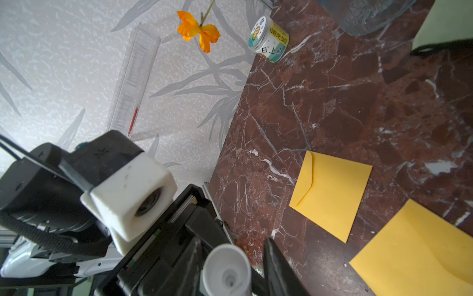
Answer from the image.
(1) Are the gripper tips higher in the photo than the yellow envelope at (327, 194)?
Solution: No.
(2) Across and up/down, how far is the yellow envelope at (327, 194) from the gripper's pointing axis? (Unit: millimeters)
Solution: In the end effector's frame, pointing the fingers straight at the yellow envelope at (327, 194) calls for a shift of 159 millimeters right and 98 millimeters down.
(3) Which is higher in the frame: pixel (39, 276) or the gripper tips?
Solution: The gripper tips are higher in the frame.
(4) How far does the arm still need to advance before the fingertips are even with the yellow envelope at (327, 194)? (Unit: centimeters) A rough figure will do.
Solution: 15 centimeters.
